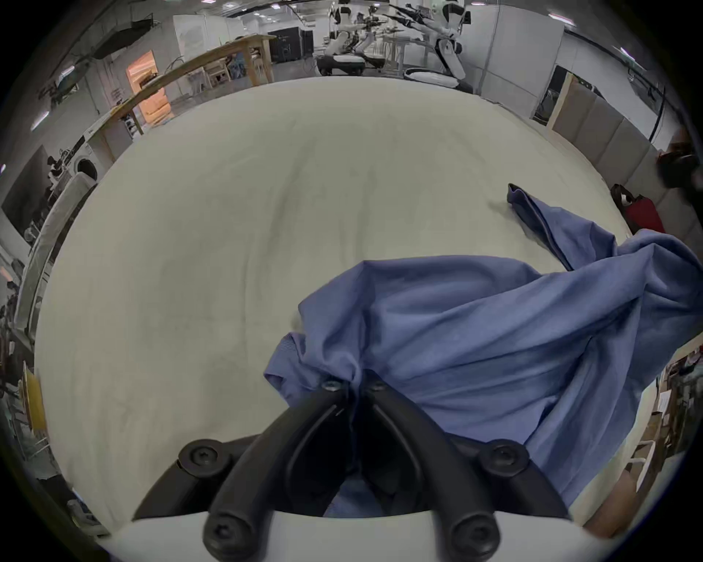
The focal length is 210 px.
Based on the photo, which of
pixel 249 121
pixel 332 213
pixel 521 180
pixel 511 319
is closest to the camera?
pixel 511 319

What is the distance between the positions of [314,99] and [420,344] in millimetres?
460

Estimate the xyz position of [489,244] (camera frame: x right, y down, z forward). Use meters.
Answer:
(0.110, -0.030, 0.142)

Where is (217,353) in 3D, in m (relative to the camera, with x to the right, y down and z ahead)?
(-0.081, 0.043, 0.103)

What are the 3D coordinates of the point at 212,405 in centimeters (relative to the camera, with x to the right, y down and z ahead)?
(-8.1, 7.2, 8.9)

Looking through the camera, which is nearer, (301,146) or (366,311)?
(366,311)

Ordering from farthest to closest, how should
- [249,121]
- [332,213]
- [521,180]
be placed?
[249,121] > [521,180] > [332,213]

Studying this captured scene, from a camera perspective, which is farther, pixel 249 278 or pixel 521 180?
pixel 521 180

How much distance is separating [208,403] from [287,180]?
186 mm

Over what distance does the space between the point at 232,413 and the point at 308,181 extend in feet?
0.605

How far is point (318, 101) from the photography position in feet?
0.982

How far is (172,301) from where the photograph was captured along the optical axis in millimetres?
117

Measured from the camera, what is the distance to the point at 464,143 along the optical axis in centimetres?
22.6

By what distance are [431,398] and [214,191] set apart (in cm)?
25.4

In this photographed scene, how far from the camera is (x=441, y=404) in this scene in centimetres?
9.7

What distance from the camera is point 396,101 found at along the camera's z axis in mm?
306

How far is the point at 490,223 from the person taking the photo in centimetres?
15.3

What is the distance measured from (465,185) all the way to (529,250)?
3.53 inches

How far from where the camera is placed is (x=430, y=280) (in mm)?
121

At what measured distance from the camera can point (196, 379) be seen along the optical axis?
9.5 centimetres

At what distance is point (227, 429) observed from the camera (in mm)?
83

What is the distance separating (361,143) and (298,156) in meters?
0.073

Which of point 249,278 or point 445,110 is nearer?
point 249,278
